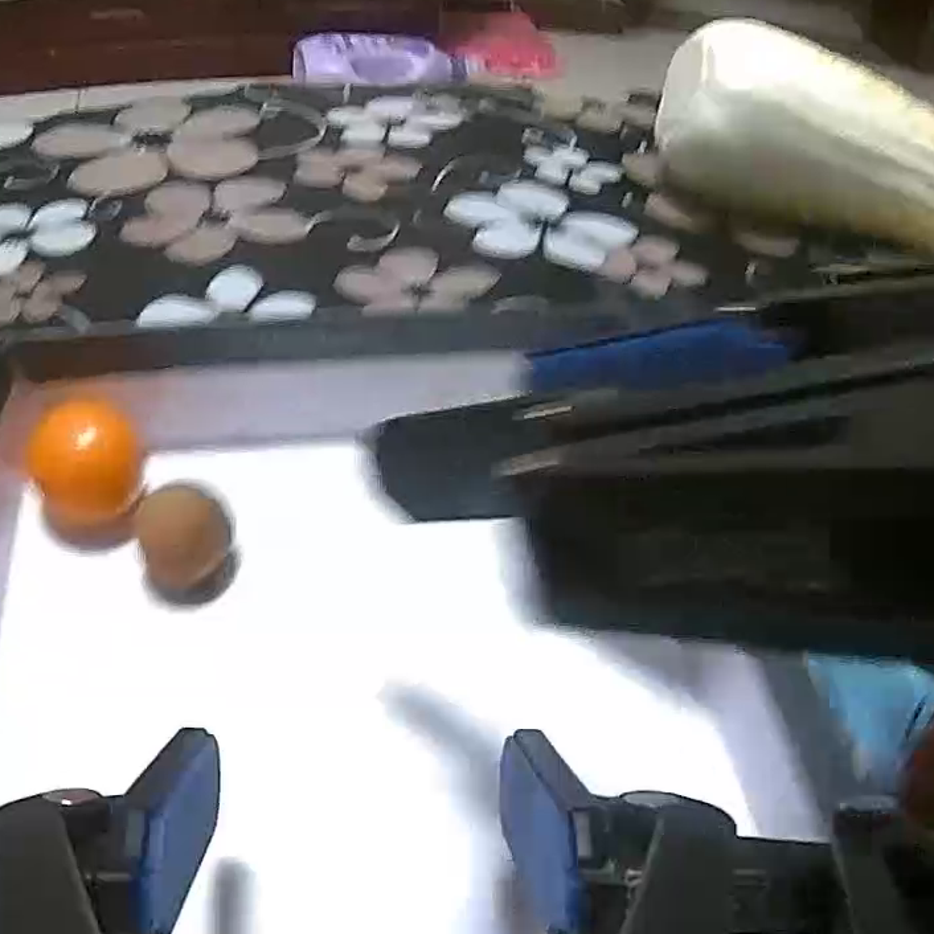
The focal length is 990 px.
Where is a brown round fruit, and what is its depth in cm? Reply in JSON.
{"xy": [183, 529], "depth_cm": 23.0}
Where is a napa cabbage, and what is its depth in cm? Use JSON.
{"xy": [842, 150], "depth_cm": 36.9}
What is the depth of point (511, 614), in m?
0.242
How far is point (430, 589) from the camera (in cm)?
24.6
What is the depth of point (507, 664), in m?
0.230
